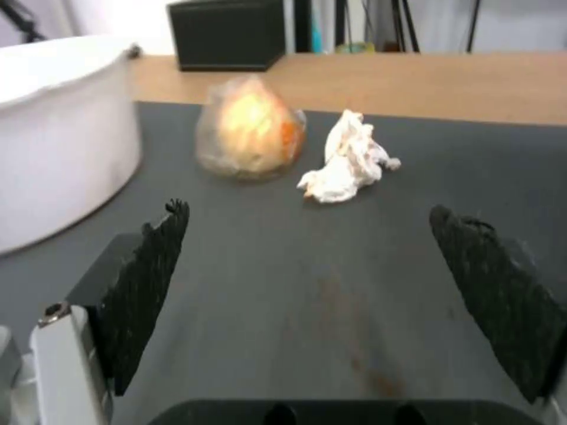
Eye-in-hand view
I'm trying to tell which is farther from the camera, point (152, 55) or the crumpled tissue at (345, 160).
Point (152, 55).
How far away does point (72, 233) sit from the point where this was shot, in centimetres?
About 24.1cm.
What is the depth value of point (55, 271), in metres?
About 0.213m.
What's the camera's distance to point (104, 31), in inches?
About 31.5in.
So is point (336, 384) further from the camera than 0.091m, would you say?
Yep.
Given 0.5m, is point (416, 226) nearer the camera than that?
Yep.
